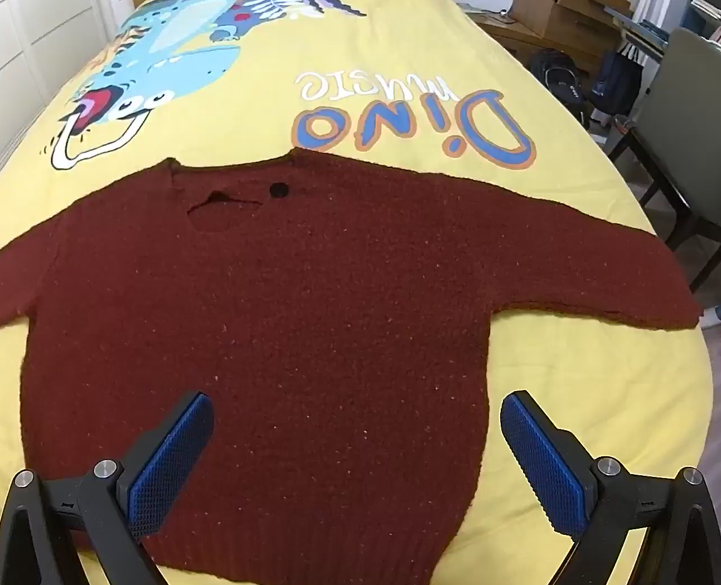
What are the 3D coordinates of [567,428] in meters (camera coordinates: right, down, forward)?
(0.184, 0.122, 0.249)

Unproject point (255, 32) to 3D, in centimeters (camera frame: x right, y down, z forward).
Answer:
(-28.0, -69.2, 68.7)

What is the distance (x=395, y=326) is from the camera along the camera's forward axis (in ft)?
0.908

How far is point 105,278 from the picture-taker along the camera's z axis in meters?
0.283

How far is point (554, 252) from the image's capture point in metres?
0.321

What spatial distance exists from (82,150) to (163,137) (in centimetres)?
20.5

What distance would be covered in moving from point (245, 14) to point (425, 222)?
40.41 inches

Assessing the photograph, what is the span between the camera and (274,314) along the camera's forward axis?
277mm

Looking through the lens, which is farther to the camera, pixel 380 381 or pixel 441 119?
pixel 441 119

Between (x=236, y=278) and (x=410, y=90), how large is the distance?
43.8 cm

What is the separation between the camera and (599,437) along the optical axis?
240 millimetres

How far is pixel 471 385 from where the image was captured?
0.825ft

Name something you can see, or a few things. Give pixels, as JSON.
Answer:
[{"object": "grey chair", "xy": [702, 117]}]

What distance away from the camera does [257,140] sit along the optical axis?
412 millimetres

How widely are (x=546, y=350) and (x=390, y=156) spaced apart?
0.939 feet

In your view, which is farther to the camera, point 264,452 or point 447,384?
point 447,384

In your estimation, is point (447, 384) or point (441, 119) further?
point (441, 119)

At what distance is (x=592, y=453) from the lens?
0.233m
